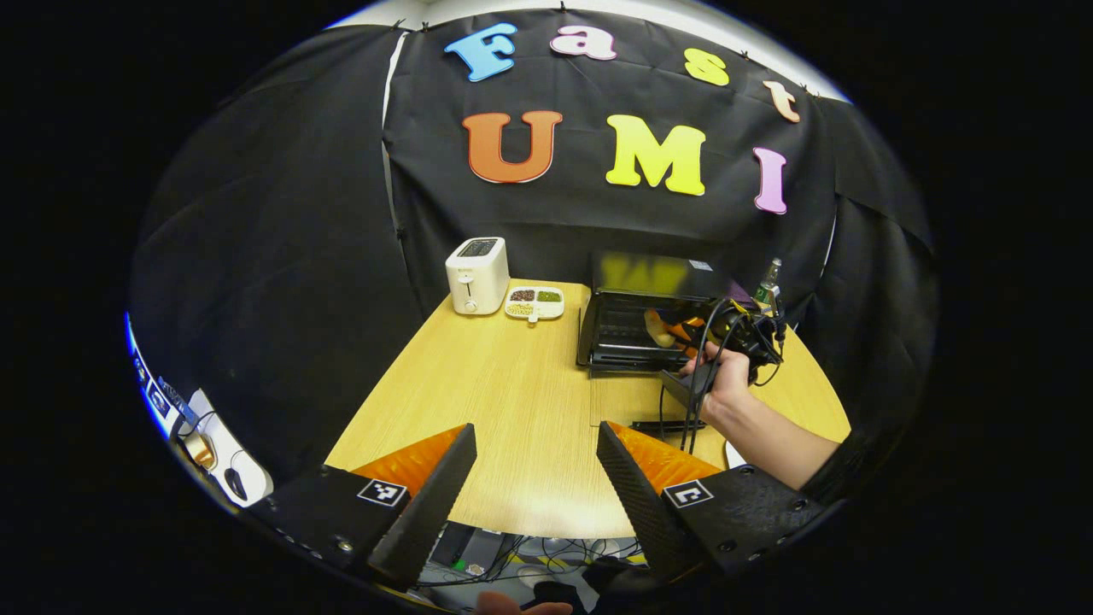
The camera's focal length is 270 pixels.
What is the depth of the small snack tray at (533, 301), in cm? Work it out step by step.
Real span ≈ 14.4 cm
Edge pixels: (505, 304), (564, 304)
Span in pixels = 564 − 505 = 59 px
Depth = focal length × real span / span in pixels = 270 × 14.4 / 59 = 65.9 cm
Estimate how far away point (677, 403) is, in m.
0.42
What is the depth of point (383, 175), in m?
0.62
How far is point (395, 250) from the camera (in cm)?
77.6
